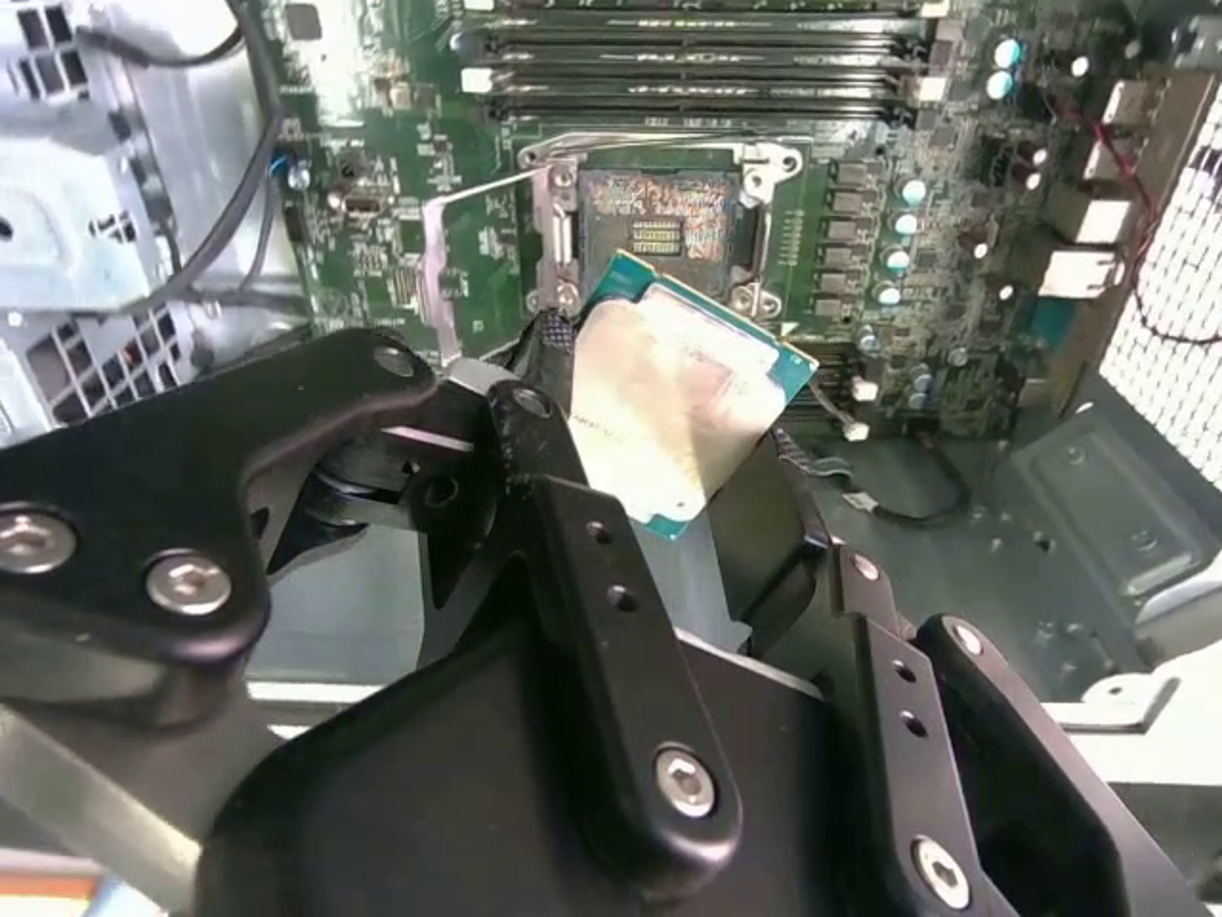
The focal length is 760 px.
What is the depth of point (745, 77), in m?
0.256
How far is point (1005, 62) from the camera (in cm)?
24.5
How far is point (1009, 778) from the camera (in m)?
0.094
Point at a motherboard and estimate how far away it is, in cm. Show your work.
Pixel: (867, 172)
Edges: (285, 218), (1131, 218)
Span in pixels = 1131 − 285 = 846 px
Actual span ≈ 30.2 cm
Distance from the camera = focal length × actual span ÷ span in pixels = 760 × 30.2 ÷ 846 = 27.1 cm
